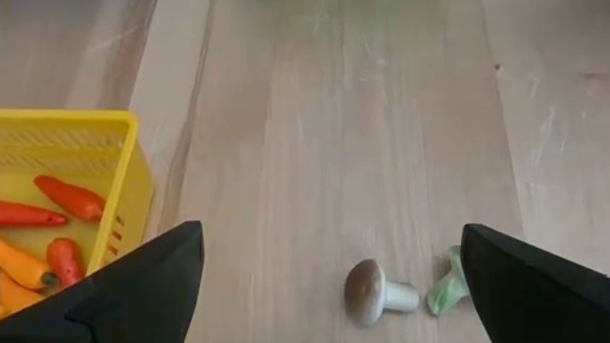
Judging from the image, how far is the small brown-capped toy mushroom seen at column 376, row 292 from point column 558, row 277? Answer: 11.6 cm.
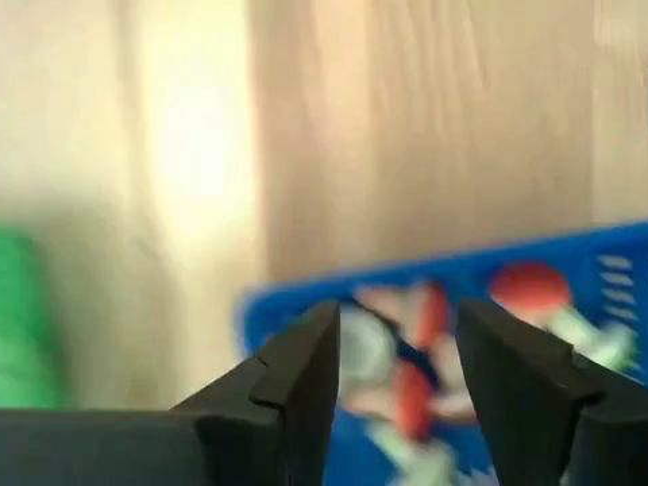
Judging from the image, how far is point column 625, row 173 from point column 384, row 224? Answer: 10.9 cm.
